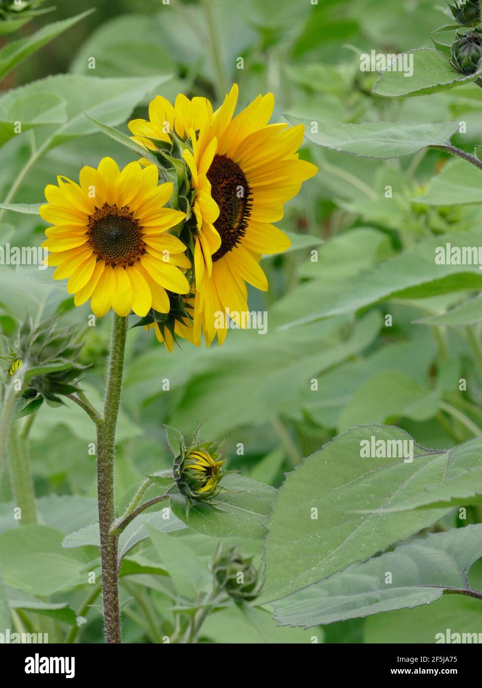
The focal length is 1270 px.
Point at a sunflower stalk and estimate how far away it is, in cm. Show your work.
Pixel: (108, 479)
Opposite edges: (108, 642), (116, 314)
Size in the image = sqrt((116 - 108)^2 + (642 - 314)^2) = 328 px
Actual size: about 20.9 cm
Depth = focal length * actual size / size in the image = 1270 * 20.9 / 328 = 80.9 cm
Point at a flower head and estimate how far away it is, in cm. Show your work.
Pixel: (230, 194)
Opposite edges: (222, 340), (232, 86)
Size in the image = sqrt((232 - 222)^2 + (340 - 86)^2) = 254 px
Actual size: about 16.3 cm
Depth = focal length * actual size / size in the image = 1270 * 16.3 / 254 = 81.5 cm
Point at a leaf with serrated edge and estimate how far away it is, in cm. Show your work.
Pixel: (341, 509)
Opposite edges: (261, 592), (423, 448)
Size in the image = sqrt((423 - 261)^2 + (592 - 448)^2) = 217 px
Actual size: about 13.3 cm
Depth = focal length * actual size / size in the image = 1270 * 13.3 / 217 = 77.8 cm
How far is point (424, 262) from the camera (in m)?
1.112
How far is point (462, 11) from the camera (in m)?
0.815
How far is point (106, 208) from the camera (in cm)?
79.1
